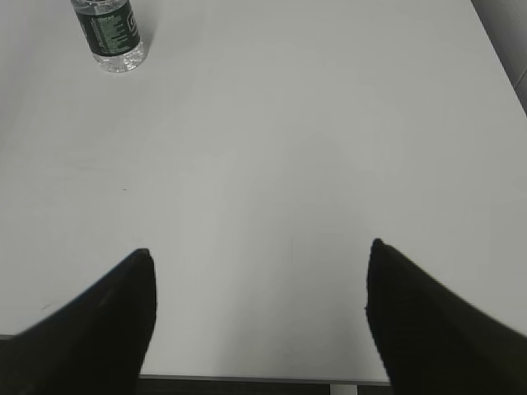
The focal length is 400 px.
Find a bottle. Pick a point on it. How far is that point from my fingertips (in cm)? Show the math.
Where the fingertips would meet: pixel (261, 267), depth ≈ 12.1 cm
Bottle: pixel (111, 34), depth ≈ 44.7 cm
Ahead = object depth - fingertip depth = 44.7 - 12.1 = 32.6 cm
Right of the fingertips ≈ -16.8 cm
Down from the fingertips ≈ -18.9 cm
Total distance = √(ahead² + right² + down²) = √(32.6² + (-16.8)² + (-18.9)²) = 41.3 cm
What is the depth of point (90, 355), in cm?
7.7
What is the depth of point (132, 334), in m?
0.10
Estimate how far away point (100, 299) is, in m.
0.09
